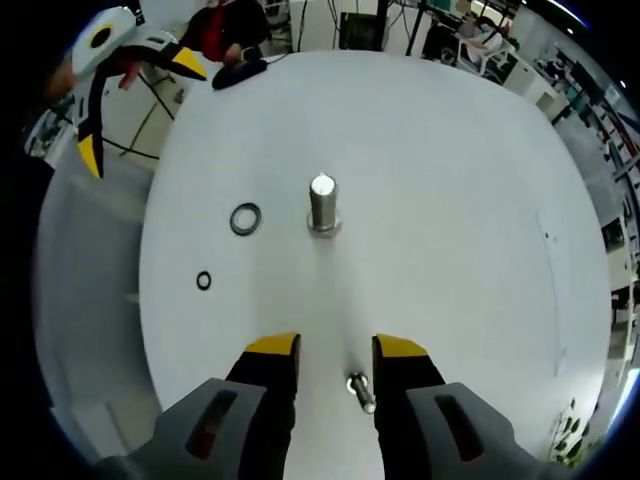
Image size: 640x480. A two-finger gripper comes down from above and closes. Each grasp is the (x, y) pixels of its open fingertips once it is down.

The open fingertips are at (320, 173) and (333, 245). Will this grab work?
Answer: Yes

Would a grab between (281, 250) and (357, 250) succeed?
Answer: No

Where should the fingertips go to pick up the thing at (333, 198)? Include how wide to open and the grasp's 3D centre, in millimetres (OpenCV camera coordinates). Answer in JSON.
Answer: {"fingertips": [[282, 202], [364, 217]], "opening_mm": 65, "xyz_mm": [-3, -27, 162]}

